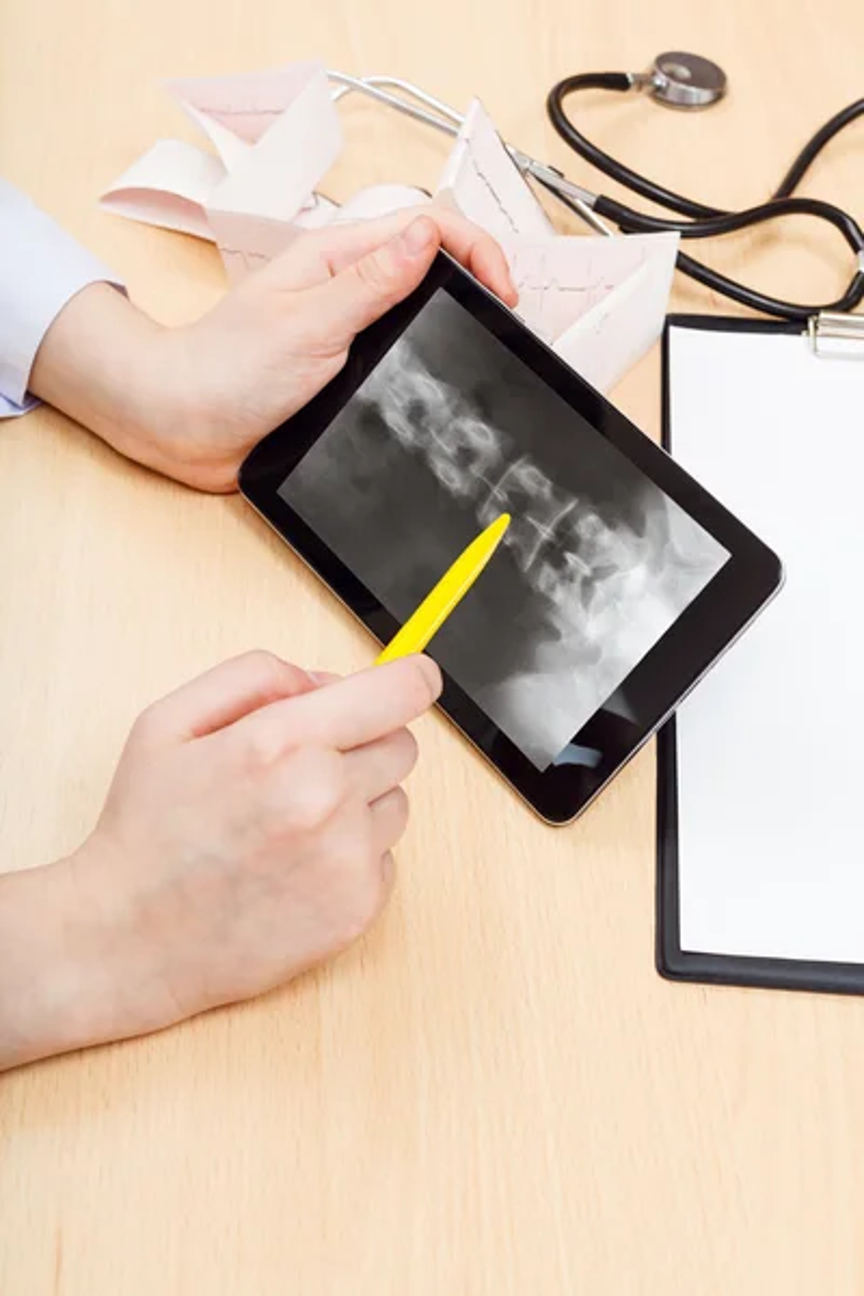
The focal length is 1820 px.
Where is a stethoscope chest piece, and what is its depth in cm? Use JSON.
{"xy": [685, 81], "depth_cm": 94.5}
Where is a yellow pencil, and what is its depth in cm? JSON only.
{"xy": [446, 595], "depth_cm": 69.9}
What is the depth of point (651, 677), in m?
0.727
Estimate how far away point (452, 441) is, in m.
0.769
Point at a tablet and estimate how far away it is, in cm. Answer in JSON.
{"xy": [560, 560], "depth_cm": 74.9}
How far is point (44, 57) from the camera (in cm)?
95.1
